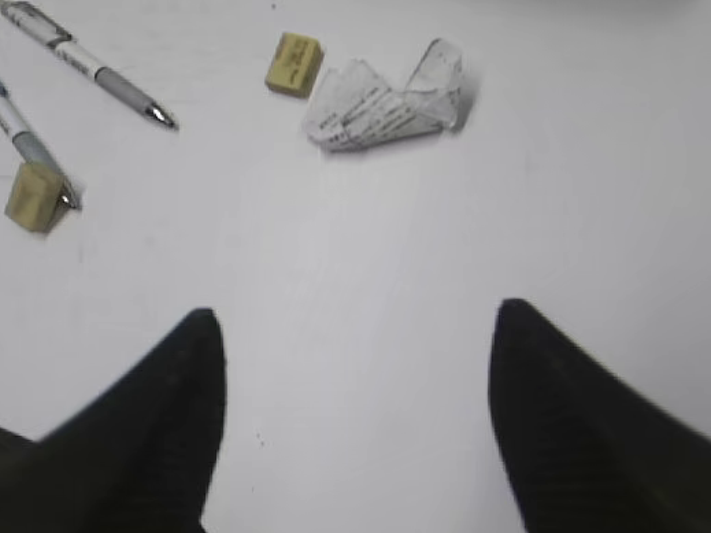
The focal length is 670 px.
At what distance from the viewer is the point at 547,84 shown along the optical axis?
339 millimetres

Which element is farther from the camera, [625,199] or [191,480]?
[625,199]

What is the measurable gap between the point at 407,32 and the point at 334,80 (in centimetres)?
5.3

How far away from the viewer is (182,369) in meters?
0.10

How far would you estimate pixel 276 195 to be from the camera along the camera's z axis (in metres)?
0.35

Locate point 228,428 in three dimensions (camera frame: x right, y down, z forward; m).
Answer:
(-0.060, 0.076, 0.325)

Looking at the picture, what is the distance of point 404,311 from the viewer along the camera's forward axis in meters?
0.32

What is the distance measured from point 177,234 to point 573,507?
11.51 inches

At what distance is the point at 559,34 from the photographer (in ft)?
1.13

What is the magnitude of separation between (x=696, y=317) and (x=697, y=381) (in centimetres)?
2.8

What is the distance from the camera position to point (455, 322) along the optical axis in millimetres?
318

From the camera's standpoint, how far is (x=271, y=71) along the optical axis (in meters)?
0.35

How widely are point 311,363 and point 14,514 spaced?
0.26 meters

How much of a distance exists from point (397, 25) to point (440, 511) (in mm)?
245

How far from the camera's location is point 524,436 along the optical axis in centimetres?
10.5

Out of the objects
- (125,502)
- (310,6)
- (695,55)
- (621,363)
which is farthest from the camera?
(310,6)

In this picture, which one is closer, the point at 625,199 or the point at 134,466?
the point at 134,466

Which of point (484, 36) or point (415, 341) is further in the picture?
point (484, 36)

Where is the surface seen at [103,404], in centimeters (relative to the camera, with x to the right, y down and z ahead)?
(-3.2, 1.7, 8.7)

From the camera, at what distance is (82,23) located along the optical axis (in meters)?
0.39

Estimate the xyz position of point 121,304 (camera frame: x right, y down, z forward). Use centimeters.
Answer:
(-11.9, 1.9, 34.6)

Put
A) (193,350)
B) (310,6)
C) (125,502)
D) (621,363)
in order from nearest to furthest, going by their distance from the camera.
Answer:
1. (125,502)
2. (193,350)
3. (621,363)
4. (310,6)

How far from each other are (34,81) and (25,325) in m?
0.14
